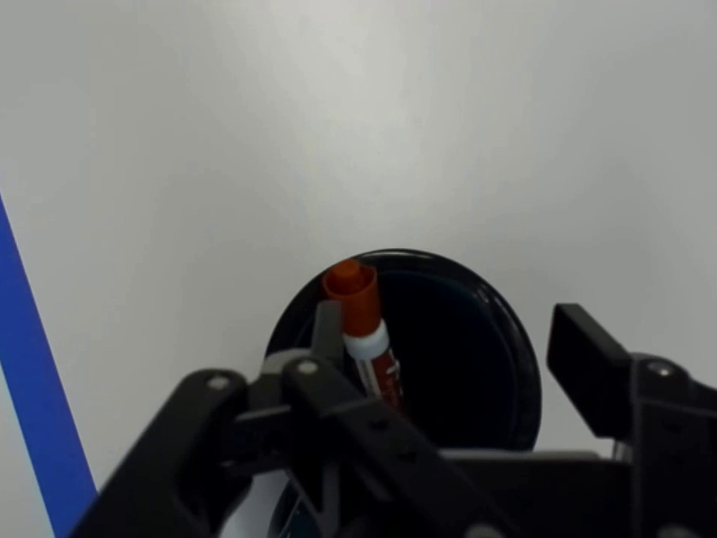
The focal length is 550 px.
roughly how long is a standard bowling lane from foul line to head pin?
about 60 feet (18 m)
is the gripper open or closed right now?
it's open
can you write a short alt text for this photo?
a black robot gripper reaches over a dark round container with a red-capped marker in it.
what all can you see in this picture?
a black gripper, a dark round container, a red and white marker, a pale surface and a blue stripe.
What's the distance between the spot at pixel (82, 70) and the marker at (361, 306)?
They're about 225 millimetres apart.
